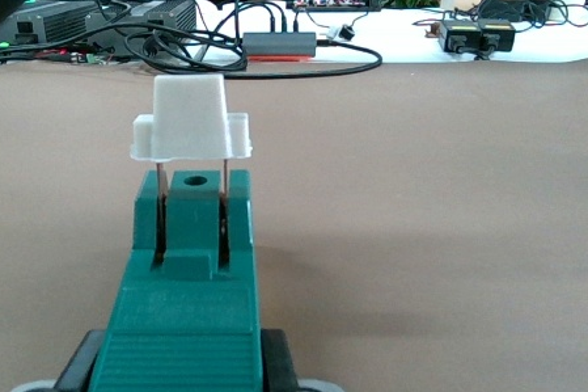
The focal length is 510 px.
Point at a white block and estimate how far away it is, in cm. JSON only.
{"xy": [190, 118], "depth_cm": 16.3}
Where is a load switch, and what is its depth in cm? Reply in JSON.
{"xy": [182, 302], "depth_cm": 15.1}
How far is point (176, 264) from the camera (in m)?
0.163
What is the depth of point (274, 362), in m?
0.137
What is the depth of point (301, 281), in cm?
21.4
